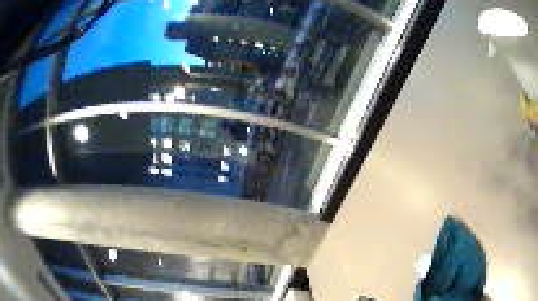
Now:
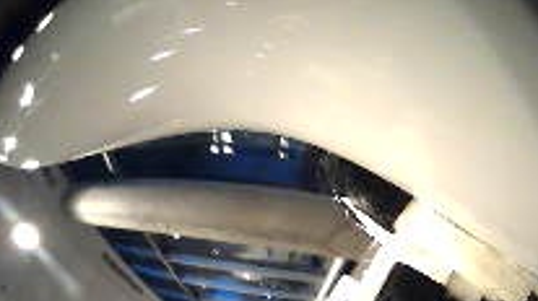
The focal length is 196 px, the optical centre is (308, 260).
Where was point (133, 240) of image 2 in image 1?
[69, 258]
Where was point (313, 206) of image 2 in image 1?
[260, 211]
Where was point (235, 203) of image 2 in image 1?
[179, 209]
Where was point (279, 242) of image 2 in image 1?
[225, 251]
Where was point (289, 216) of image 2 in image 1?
[237, 223]
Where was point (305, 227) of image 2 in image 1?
[253, 233]
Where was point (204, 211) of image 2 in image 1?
[145, 218]
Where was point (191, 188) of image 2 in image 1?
[133, 193]
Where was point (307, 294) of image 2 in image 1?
out of view
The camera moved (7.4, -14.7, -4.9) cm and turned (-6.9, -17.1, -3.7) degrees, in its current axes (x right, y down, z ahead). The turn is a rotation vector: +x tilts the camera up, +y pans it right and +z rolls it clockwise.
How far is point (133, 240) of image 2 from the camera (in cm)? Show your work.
In image 1: (69, 258)
Lens distortion: too large to triangulate
Estimated depth ≈ 307.1 cm
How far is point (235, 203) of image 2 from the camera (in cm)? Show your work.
In image 1: (179, 209)
Lens distortion: too large to triangulate
Estimated depth ≈ 161.9 cm
